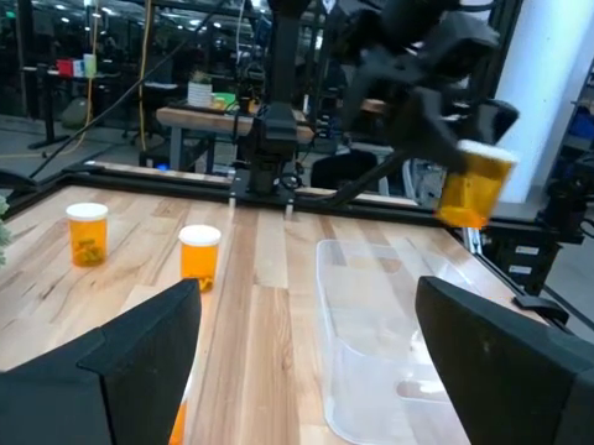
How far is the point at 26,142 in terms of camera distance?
352.5 centimetres

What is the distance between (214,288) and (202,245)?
6.5 cm

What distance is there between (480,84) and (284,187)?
399 millimetres

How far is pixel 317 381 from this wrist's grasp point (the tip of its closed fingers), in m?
0.275

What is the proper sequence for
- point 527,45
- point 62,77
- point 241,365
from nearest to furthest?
point 241,365 < point 527,45 < point 62,77

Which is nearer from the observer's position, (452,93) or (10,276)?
(452,93)

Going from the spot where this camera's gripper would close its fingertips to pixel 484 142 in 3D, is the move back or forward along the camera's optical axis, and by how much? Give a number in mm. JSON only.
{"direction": "forward", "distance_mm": 260}

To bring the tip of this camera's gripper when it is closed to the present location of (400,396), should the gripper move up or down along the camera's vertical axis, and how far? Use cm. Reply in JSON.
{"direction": "down", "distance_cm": 13.2}

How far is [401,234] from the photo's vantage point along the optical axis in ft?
2.454

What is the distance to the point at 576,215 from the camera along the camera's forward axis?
0.835m

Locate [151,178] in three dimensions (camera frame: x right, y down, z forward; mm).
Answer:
(-300, -90, 811)

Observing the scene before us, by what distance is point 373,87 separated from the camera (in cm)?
35.0

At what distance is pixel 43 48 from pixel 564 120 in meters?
4.742

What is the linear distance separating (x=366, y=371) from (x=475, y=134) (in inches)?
9.43

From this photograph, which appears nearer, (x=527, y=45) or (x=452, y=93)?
(x=452, y=93)

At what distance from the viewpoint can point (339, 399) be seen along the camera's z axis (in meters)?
0.340

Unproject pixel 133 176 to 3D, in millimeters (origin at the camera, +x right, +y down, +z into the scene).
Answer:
(-339, -96, 811)

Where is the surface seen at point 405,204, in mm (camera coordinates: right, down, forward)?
(227, -38, 857)

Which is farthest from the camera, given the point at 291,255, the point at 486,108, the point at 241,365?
the point at 291,255

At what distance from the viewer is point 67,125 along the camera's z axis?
3.725m

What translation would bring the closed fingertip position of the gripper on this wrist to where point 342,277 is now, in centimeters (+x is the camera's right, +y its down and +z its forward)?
(5.6, 5.5, 44.0)

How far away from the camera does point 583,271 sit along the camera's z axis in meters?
2.836

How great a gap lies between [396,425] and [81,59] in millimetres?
4177

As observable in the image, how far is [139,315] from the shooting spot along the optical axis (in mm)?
80

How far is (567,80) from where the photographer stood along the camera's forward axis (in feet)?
11.295

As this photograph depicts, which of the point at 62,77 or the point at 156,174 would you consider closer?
the point at 156,174

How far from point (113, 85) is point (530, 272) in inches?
150.58
